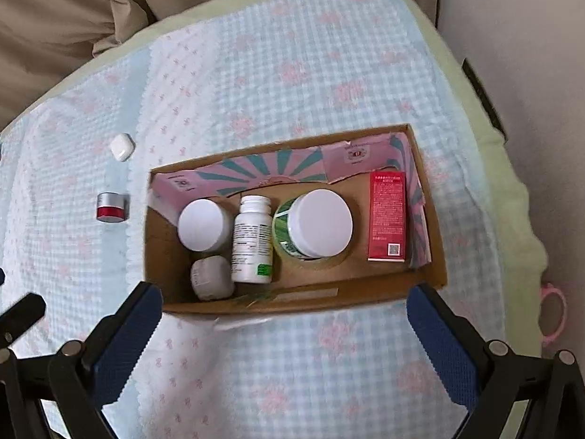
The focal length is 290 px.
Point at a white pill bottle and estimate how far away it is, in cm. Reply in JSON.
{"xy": [253, 241], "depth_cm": 33.6}
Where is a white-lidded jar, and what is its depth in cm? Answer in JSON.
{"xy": [203, 224], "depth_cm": 35.8}
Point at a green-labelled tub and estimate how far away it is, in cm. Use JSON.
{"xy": [317, 227], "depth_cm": 28.1}
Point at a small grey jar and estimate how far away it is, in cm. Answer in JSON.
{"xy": [211, 277], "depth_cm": 32.7}
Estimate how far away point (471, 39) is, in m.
0.509
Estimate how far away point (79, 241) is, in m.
0.469
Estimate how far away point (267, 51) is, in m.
0.473
